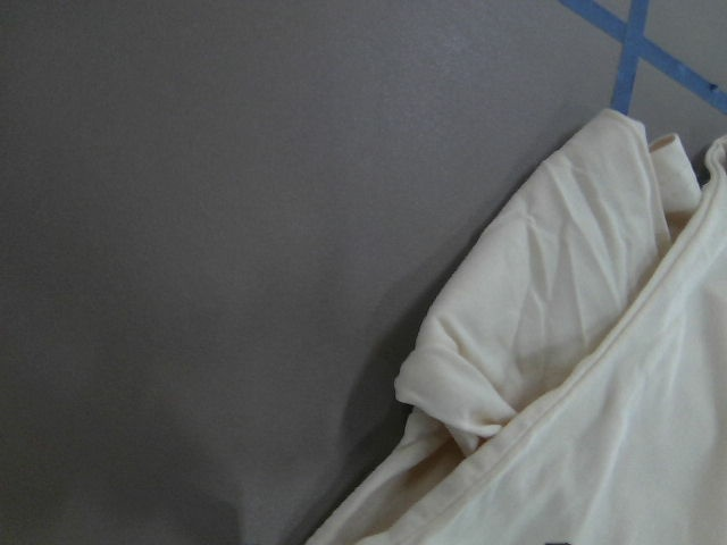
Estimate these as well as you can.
> What distance is the point at [194, 250] from the camera at?
[1] 0.078 metres
[2] 0.148 metres
2
> The point at [645, 181] or the point at [379, 497]: which one is farther away from the camera?
[1] the point at [379, 497]
[2] the point at [645, 181]
2
> How long would a straight line from the point at [134, 487] to the point at [644, 352] be?
[1] 0.084 metres
[2] 0.169 metres
[3] 0.340 metres
[4] 0.042 metres
2
> What depth would a depth sensor at the camera report for the point at [644, 352]?
[1] 0.474 metres
[2] 0.755 metres
[3] 0.298 metres
[4] 0.187 metres
4
> depth from camera for the point at [409, 503]
[1] 0.341 metres
[2] 0.164 metres
[3] 0.712 metres
2
> Which has the lower depth value, the point at [134, 487] or the point at [606, 240]?
[1] the point at [134, 487]
[2] the point at [606, 240]
1
